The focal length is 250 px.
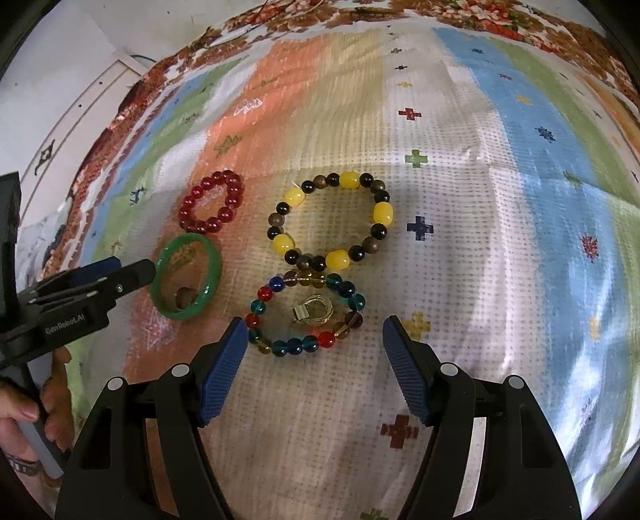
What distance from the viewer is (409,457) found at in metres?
0.090

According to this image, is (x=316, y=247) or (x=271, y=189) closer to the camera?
(x=316, y=247)

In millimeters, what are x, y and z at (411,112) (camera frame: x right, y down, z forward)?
(80, -130, 174)

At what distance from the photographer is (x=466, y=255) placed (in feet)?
0.402

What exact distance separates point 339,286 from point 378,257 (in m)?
0.028

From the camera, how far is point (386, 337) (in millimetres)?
108

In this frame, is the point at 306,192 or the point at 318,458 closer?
the point at 318,458

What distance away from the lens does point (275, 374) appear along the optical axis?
5.11 inches

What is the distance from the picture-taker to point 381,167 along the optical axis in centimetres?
16.1

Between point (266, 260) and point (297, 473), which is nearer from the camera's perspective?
point (297, 473)

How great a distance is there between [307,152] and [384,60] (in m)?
0.197

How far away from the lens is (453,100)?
16.7 centimetres

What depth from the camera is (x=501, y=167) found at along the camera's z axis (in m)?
0.132

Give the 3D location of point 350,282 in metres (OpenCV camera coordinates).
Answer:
(0.017, 0.011, 0.136)

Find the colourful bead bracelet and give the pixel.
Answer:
(306, 314)

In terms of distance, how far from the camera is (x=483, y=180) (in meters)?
0.134

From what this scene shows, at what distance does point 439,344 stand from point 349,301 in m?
0.054

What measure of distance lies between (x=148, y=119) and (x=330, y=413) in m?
0.675
